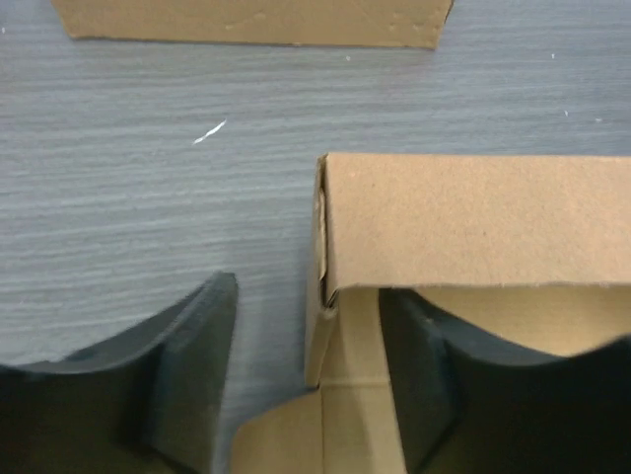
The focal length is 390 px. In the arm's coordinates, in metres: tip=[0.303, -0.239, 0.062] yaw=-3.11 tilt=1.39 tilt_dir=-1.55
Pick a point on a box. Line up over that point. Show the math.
Box: at (268, 22)
Spot straight below the gripper: (307, 286)
Gap right in the image ≈ -0.026 m
Gap up in the image ≈ 0.194 m
Image right, in the arm's axes = (cos(yaw), sin(yaw)) = (cos(-3.11), sin(-3.11)) = (-1.000, -0.032)
Image up, in the arm's axes = (-sin(yaw), cos(yaw)) = (0.032, -1.000)
Move = gap right × image right + gap up × image up = -0.026 × (-1.000, -0.032) + 0.194 × (0.032, -1.000) = (0.032, -0.193) m
Goal = tip + move = (0.303, -0.239) + (0.032, -0.193) = (0.335, -0.432) m
Length of the move = √(0.032² + (-0.193)²) = 0.196 m
Lined up already (within 0.02 m)? 0.196 ≥ 0.02, so no
